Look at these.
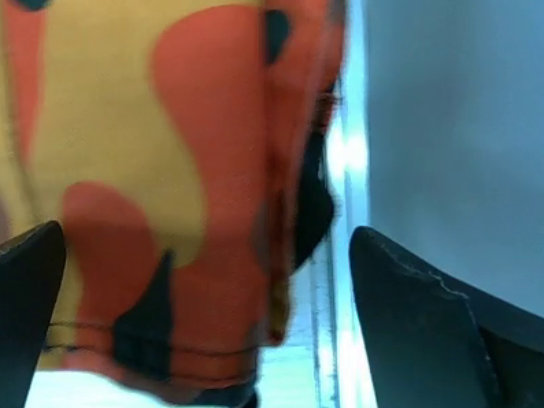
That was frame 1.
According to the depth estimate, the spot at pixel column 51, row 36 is 0.14 m from the camera.
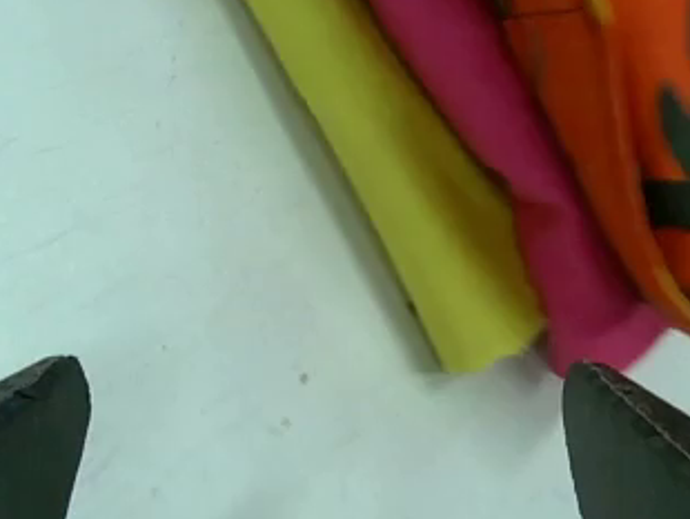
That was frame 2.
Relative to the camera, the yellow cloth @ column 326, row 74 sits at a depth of 0.28 m.
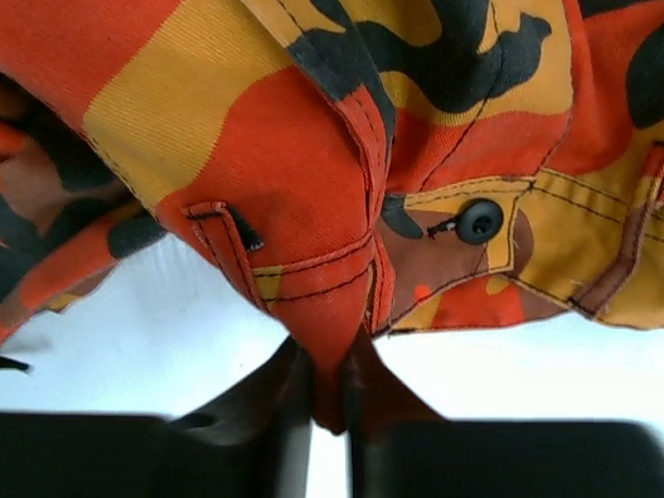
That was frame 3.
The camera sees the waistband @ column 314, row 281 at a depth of 0.11 m.
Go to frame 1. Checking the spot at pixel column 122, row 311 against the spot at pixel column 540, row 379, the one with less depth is the spot at pixel column 540, row 379.
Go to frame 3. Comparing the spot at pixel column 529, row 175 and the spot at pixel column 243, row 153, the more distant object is the spot at pixel column 529, row 175.
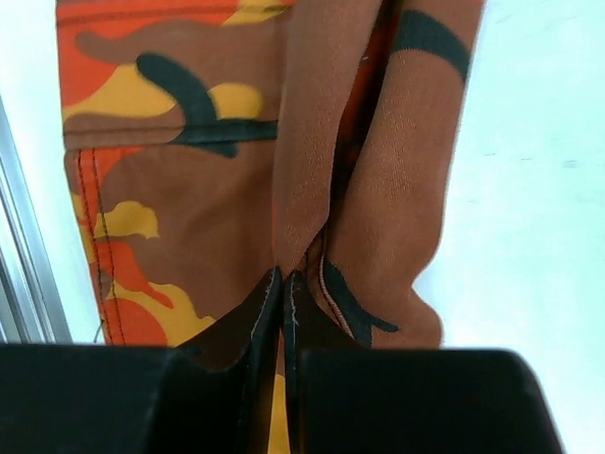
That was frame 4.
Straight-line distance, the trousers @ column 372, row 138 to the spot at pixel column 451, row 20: 0.05 m.
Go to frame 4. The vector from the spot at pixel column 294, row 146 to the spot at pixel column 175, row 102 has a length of 0.08 m.
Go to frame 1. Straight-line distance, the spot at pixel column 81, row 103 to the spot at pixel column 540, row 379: 0.12 m.
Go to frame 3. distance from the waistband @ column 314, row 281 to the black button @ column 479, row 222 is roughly 0.09 m
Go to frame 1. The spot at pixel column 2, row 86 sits 0.15 m from the camera.
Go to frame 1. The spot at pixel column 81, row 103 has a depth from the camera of 0.14 m.
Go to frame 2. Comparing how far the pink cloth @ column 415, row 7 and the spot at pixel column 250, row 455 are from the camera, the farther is the pink cloth @ column 415, row 7.
